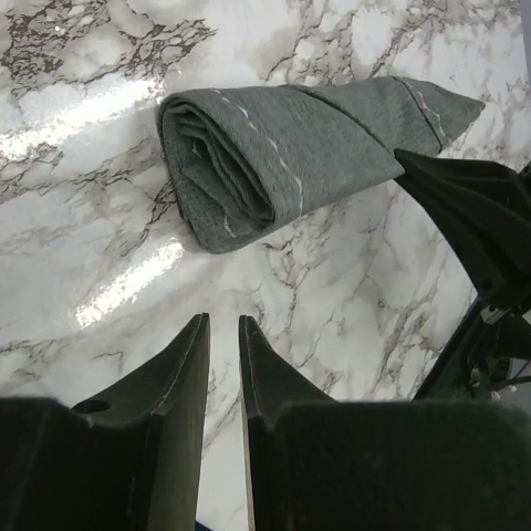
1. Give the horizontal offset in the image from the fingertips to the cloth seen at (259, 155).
Right by 0.6 in.
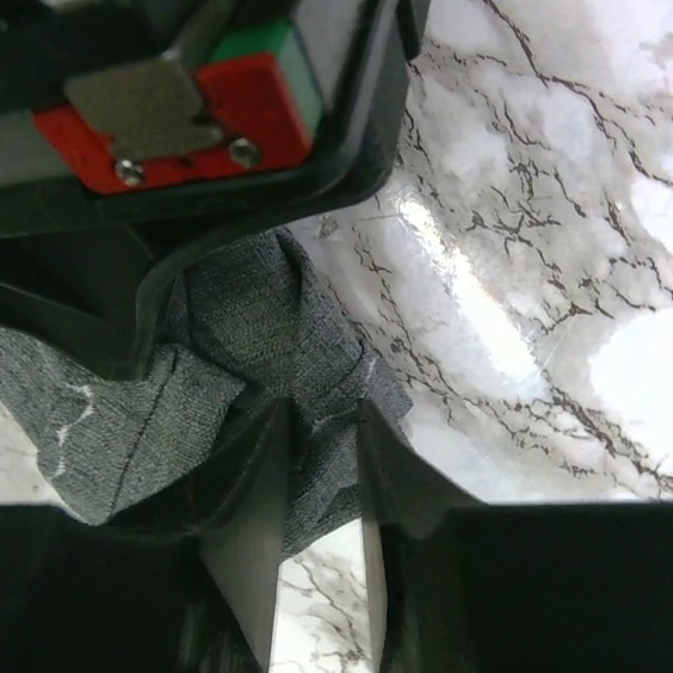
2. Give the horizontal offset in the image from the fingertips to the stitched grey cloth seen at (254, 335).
Left by 0.8 in.
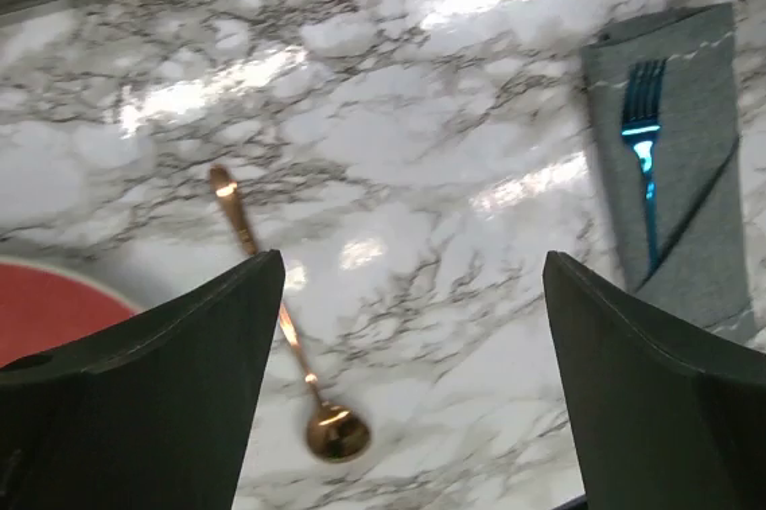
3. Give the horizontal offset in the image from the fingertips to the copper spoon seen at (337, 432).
Left by 2.2 in.
